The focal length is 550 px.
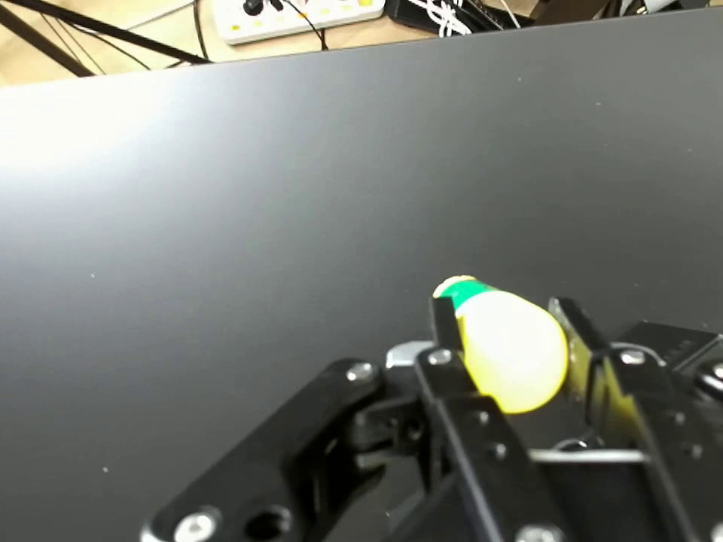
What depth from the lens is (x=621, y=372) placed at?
0.384ft

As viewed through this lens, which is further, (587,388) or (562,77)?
(562,77)

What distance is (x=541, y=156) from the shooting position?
0.34m

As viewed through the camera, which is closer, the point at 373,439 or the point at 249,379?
the point at 373,439

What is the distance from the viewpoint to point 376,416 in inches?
4.54

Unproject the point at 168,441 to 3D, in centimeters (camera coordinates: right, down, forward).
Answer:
(-11.4, 10.1, 33.7)

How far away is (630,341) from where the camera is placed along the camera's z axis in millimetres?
323

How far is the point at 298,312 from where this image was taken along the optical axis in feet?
1.11

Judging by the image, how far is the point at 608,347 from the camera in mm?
130

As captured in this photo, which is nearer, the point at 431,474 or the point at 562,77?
the point at 431,474

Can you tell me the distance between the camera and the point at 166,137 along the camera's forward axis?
1.103ft

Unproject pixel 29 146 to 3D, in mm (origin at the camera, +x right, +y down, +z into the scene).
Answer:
(-190, -72, 336)

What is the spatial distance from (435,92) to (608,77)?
0.11 metres

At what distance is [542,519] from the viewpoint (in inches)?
2.76

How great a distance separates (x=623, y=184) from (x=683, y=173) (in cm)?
4.1

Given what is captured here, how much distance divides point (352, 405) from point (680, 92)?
33.7cm

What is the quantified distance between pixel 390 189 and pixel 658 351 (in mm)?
178

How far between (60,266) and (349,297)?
0.17m

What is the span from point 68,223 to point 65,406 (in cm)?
10.6

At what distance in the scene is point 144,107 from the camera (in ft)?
1.10

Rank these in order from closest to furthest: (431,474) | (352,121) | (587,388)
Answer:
1. (431,474)
2. (587,388)
3. (352,121)

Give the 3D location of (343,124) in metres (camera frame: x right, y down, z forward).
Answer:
(-0.010, -0.089, 0.336)

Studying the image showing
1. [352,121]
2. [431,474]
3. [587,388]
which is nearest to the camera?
[431,474]
